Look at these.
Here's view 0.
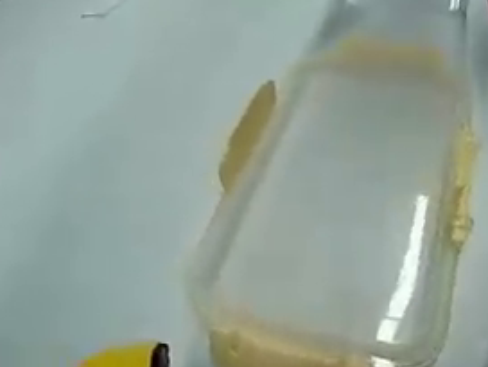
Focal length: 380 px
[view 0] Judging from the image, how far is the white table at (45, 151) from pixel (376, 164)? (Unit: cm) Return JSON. {"estimate_cm": 23.6}
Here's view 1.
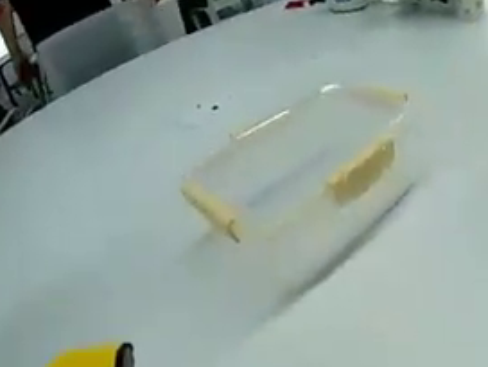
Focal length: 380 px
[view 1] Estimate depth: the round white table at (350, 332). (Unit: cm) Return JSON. {"estimate_cm": 21.7}
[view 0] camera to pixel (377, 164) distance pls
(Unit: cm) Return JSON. {"estimate_cm": 17.9}
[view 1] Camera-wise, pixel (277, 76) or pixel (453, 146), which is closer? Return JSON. {"estimate": "pixel (453, 146)"}
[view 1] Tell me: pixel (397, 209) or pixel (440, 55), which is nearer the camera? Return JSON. {"estimate": "pixel (397, 209)"}
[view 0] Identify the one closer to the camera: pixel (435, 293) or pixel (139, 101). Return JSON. {"estimate": "pixel (435, 293)"}
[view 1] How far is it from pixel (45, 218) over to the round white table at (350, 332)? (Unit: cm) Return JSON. {"estimate_cm": 40.6}
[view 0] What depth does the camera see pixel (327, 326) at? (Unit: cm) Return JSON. {"estimate_cm": 14.3}
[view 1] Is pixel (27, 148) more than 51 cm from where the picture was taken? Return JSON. {"estimate": true}
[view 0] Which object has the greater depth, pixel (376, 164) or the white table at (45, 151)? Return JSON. {"estimate": "white table at (45, 151)"}
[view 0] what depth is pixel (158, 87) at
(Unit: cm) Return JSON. {"estimate_cm": 26.6}
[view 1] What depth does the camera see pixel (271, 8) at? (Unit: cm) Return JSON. {"estimate_cm": 110.2}
